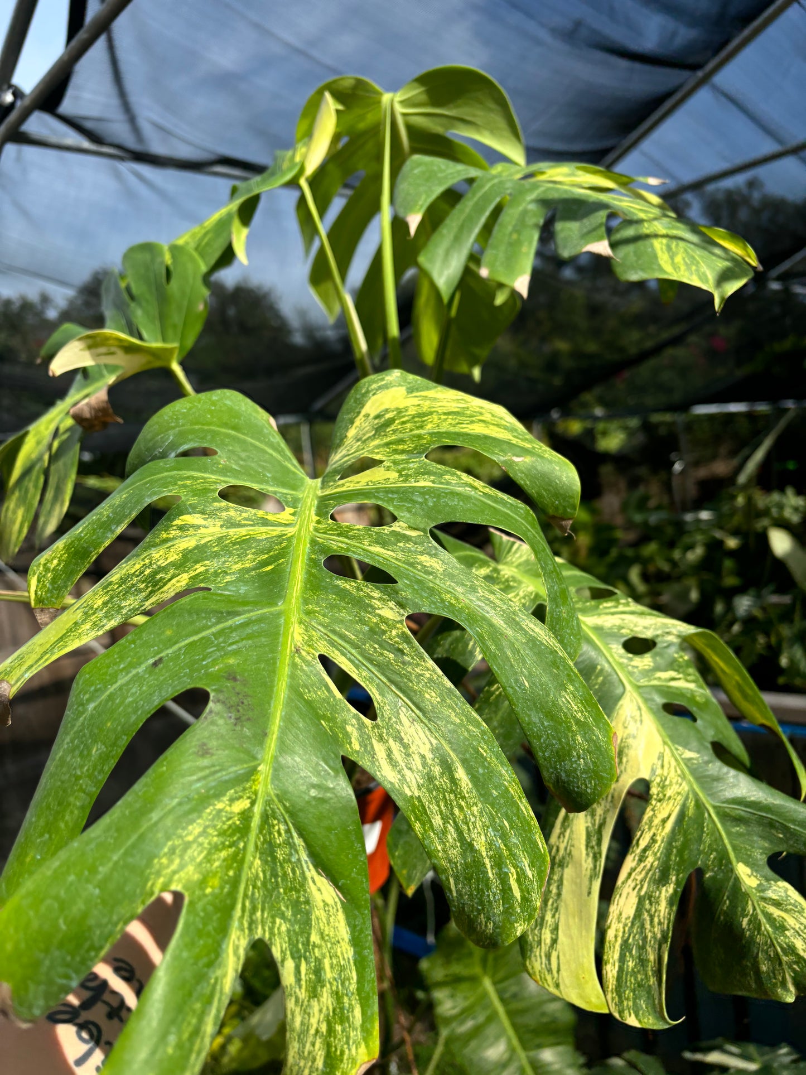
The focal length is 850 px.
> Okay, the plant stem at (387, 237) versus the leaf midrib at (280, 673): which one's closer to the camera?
leaf midrib
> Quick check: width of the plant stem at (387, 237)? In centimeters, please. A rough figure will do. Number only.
1
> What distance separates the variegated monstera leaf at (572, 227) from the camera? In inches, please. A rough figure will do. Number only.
25
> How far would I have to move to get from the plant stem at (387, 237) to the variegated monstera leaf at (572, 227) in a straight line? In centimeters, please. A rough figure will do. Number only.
20
